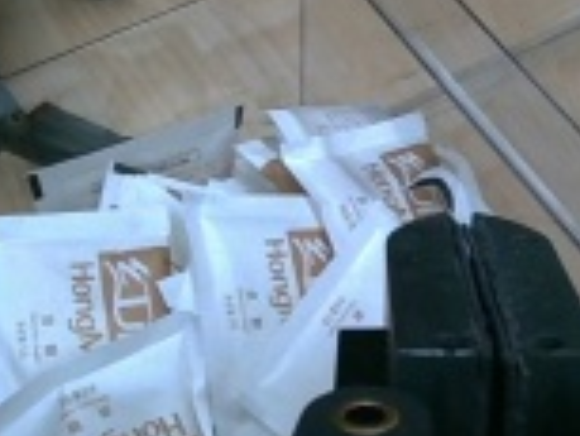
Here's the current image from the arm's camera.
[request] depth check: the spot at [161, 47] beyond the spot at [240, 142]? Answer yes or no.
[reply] No.
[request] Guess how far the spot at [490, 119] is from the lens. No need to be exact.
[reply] About 198 millimeters.
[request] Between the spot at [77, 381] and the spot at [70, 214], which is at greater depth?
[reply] The spot at [70, 214].
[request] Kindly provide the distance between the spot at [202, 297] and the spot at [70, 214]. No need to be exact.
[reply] About 44 millimeters.
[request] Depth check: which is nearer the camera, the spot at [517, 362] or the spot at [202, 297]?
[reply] The spot at [517, 362].
